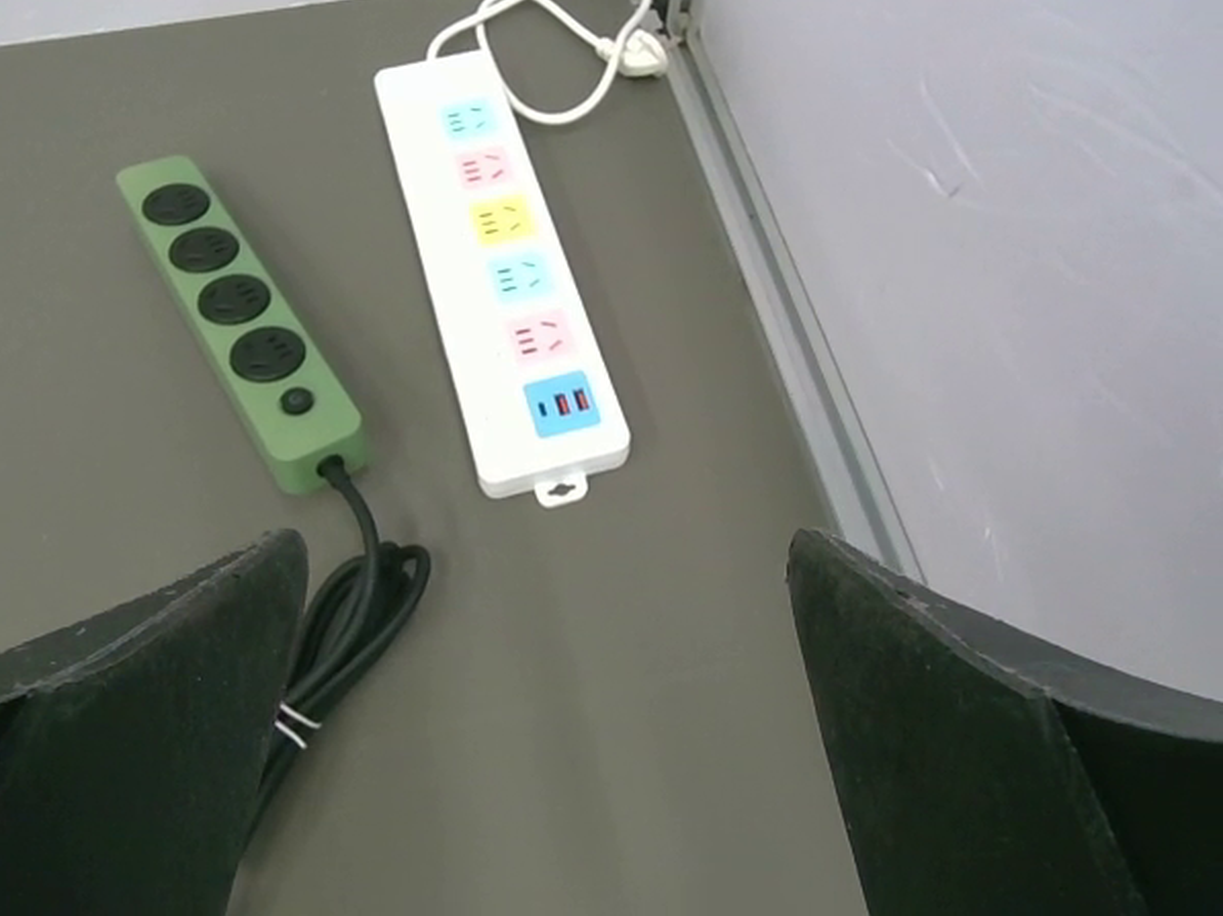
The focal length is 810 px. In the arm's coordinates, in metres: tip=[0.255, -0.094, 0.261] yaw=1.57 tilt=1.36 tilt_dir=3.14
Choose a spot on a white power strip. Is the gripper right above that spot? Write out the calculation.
White power strip: at (541, 412)
Going straight down, the gripper lands at: (554, 734)
Error right in the picture ≈ -0.007 m
Error up in the picture ≈ 0.151 m
Picture right, in the arm's axes = (cos(yaw), sin(yaw)) = (cos(1.57), sin(1.57)) = (0.001, 1.000)
Picture up, in the arm's axes = (-sin(yaw), cos(yaw)) = (-1.000, 0.001)
Move = error right * picture right + error up * picture up = -0.007 * (0.001, 1.000) + 0.151 * (-1.000, 0.001) = (-0.151, -0.007) m
Goal = tip + move = (0.255, -0.094) + (-0.151, -0.007) = (0.104, -0.101) m
Length of the move = sqrt((-0.151)^2 + (-0.007)^2) = 0.151 m
Lined up (within 0.02 m)? 0.151 >= 0.02, so no
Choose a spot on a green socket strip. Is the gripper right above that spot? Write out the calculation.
Green socket strip: at (302, 419)
Going straight down, the gripper lands at: (554, 734)
Error right in the picture ≈ -0.119 m
Error up in the picture ≈ 0.134 m
Picture right, in the arm's axes = (cos(yaw), sin(yaw)) = (cos(1.57), sin(1.57)) = (0.001, 1.000)
Picture up, in the arm's axes = (-sin(yaw), cos(yaw)) = (-1.000, 0.001)
Move = error right * picture right + error up * picture up = -0.119 * (0.001, 1.000) + 0.134 * (-1.000, 0.001) = (-0.134, -0.119) m
Goal = tip + move = (0.255, -0.094) + (-0.134, -0.119) = (0.121, -0.213) m
Length of the move = sqrt((-0.134)^2 + (-0.119)^2) = 0.179 m
Lined up (within 0.02 m)? 0.179 >= 0.02, so no
